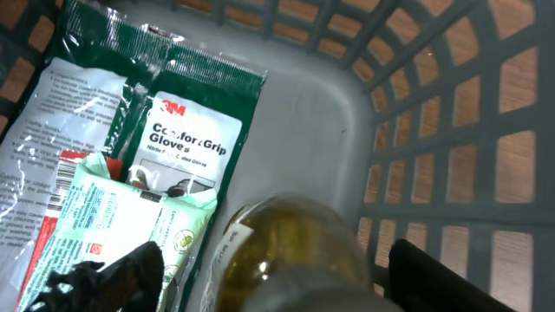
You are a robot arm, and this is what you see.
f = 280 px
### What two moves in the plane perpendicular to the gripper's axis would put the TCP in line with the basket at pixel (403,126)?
right: 7.5 centimeters, up: 1.5 centimeters

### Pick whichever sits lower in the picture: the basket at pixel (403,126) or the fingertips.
the fingertips

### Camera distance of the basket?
16.5 centimeters

